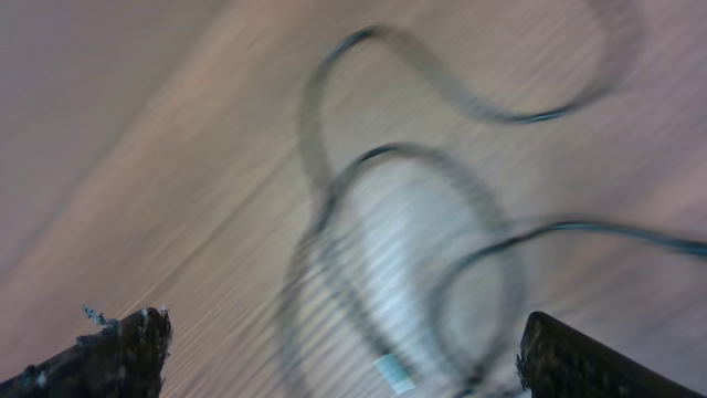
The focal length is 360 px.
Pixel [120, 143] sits 38.7 centimetres from the camera.
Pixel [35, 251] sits 41.5 centimetres from the camera.
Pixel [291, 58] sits 32.3 centimetres from the camera.
